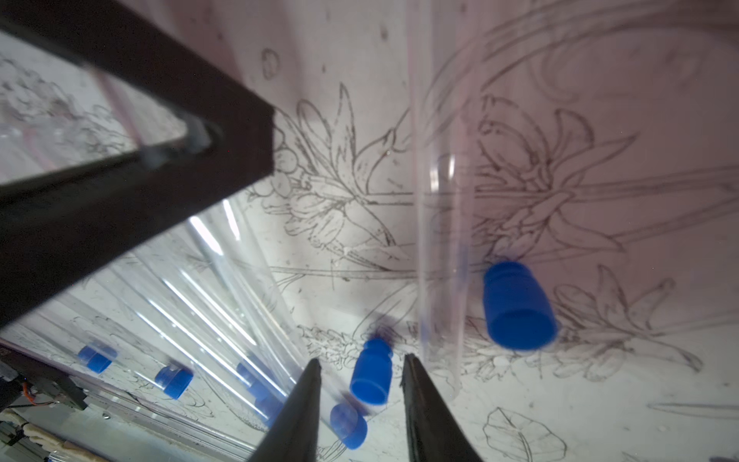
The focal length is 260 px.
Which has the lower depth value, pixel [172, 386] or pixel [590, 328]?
Pixel [590, 328].

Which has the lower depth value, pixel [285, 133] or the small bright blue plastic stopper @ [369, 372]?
Pixel [285, 133].

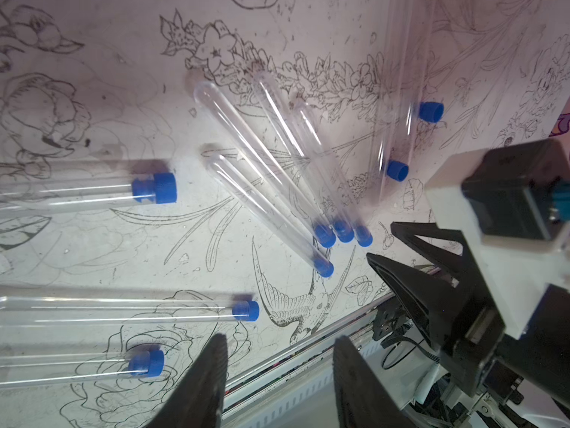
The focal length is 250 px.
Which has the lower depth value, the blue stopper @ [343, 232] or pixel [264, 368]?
The blue stopper @ [343, 232].

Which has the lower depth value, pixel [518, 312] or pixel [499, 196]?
Pixel [499, 196].

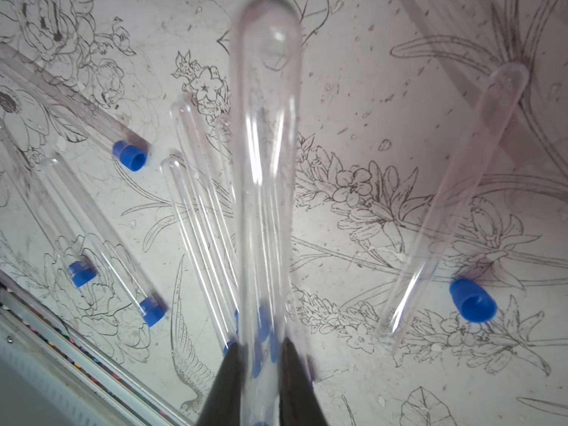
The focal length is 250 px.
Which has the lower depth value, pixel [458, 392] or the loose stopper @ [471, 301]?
The loose stopper @ [471, 301].

